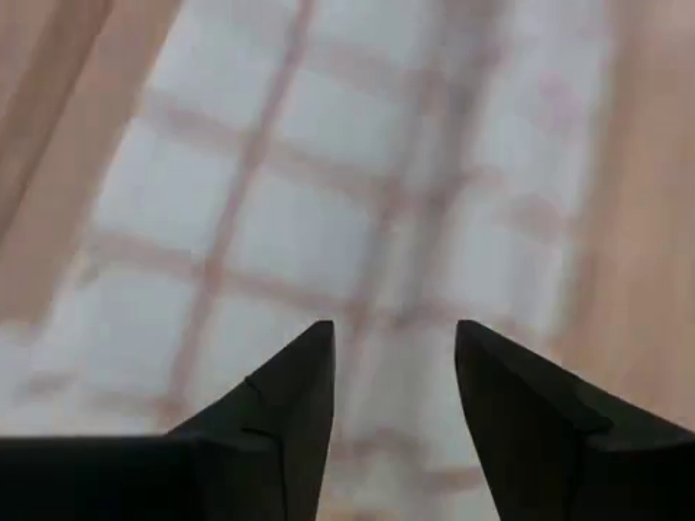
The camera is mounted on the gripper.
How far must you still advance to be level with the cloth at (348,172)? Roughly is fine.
14 centimeters.
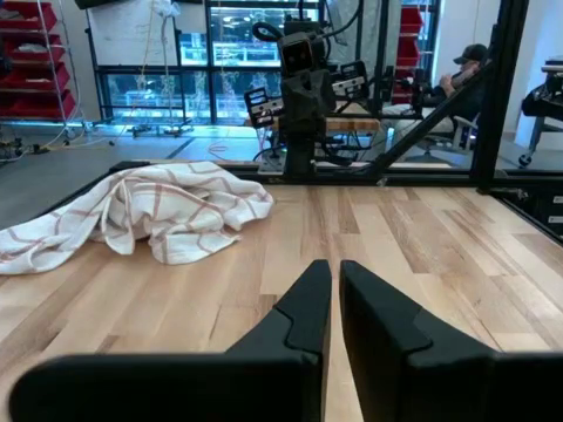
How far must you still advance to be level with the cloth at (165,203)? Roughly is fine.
38 centimeters.
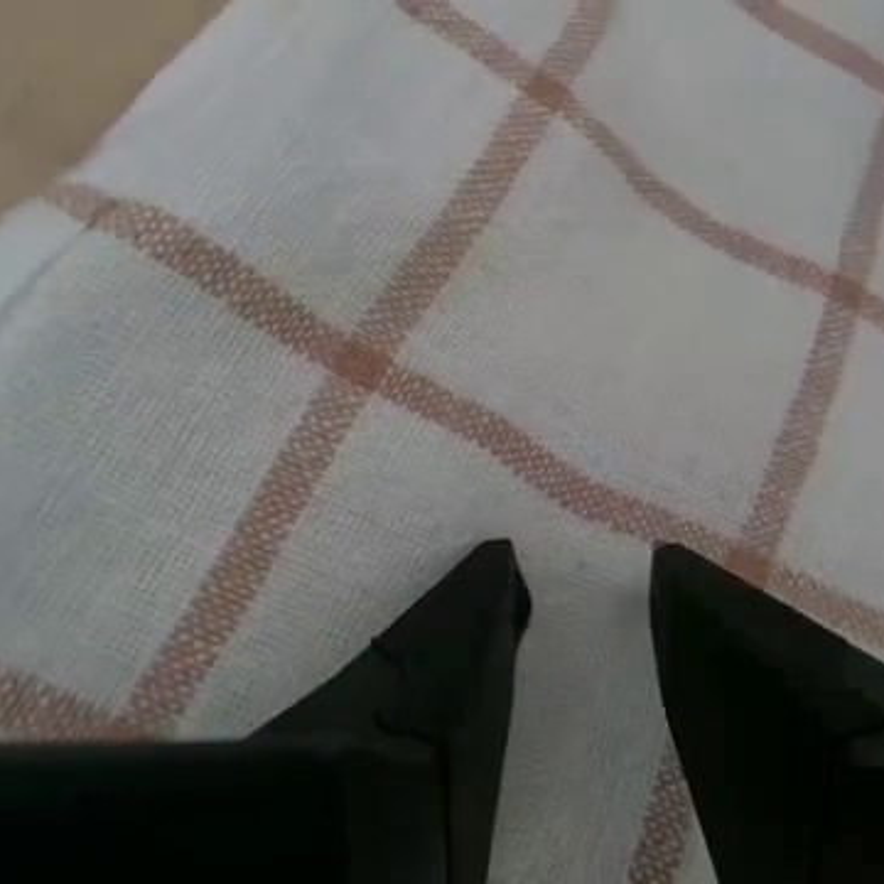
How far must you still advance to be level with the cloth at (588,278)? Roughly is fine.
3 centimeters.
